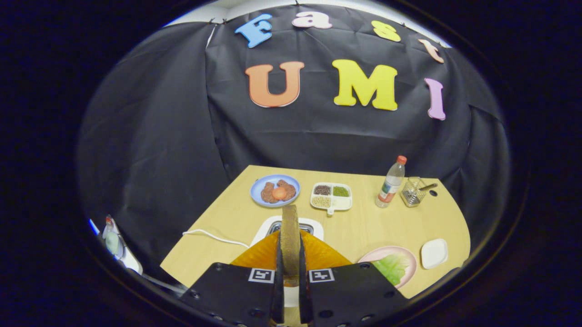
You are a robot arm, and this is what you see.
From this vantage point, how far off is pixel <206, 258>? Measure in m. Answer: I'd say 0.277m.
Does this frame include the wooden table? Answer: Yes.
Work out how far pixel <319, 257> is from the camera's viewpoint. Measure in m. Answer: Maybe 0.084m.
